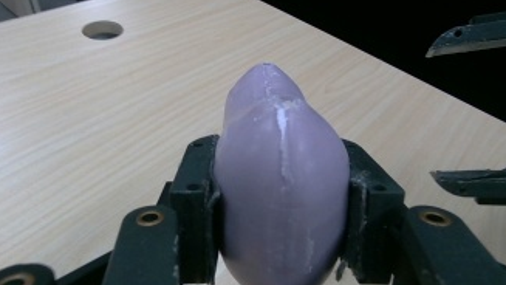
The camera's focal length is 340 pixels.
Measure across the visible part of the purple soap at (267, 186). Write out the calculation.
Physical span ≈ 3.2 cm
Edge pixels: (216, 184), (347, 191)
Span in the image = √((347 − 216)² + (191 − 184)²) = 131 px
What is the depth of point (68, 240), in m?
0.235
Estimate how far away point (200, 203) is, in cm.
7.5
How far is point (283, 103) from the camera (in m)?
0.080
